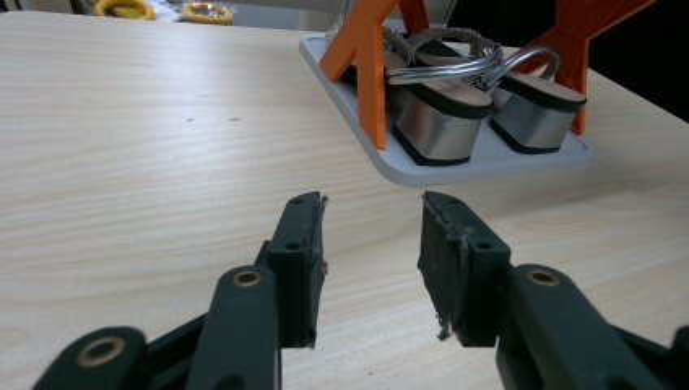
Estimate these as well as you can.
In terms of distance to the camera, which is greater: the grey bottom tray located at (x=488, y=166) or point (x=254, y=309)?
The grey bottom tray located at (x=488, y=166), it's more distant.
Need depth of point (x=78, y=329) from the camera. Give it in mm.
Close to 145 mm.
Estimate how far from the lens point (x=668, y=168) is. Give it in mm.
That's 380 mm.
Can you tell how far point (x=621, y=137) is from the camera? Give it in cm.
I'd say 41.6 cm.
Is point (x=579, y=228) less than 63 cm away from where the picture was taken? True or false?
True
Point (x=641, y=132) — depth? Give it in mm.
440 mm or so.
